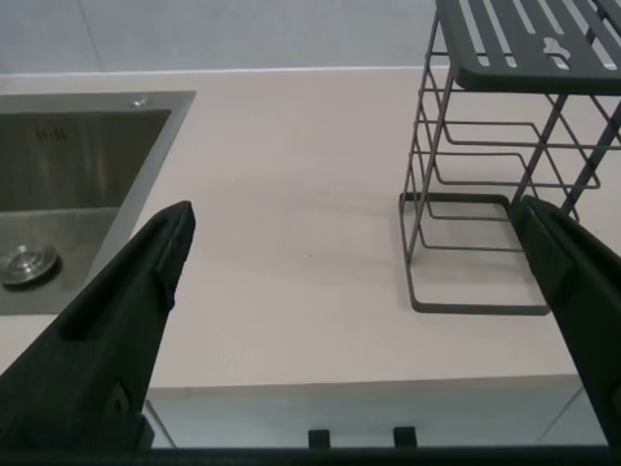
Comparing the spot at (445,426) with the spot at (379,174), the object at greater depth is the spot at (379,174).
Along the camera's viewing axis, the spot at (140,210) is 42.9 centimeters out.
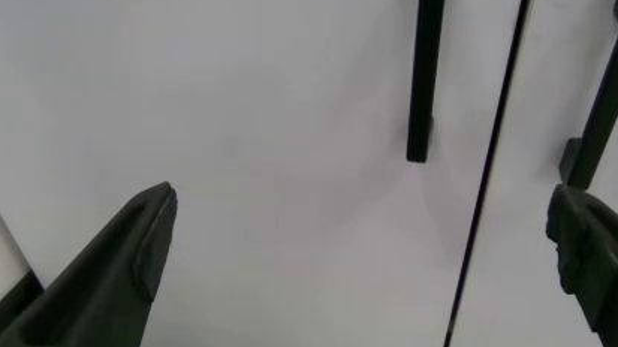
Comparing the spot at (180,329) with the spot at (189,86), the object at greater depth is the spot at (180,329).
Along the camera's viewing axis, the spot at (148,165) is 32.7 centimeters out.
